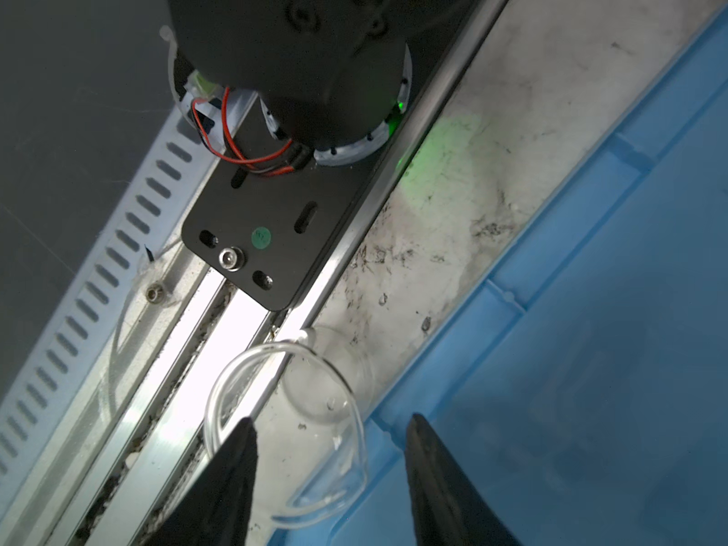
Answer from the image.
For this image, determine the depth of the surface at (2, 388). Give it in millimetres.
It's 156 mm away.

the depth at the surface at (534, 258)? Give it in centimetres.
Estimated at 14.0 cm.

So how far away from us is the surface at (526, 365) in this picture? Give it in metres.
About 0.138 m from the camera.

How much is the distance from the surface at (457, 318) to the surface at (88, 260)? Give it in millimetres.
201 mm

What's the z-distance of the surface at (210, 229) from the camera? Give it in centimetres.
14.4 cm or so.

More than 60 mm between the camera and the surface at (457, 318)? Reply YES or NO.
YES

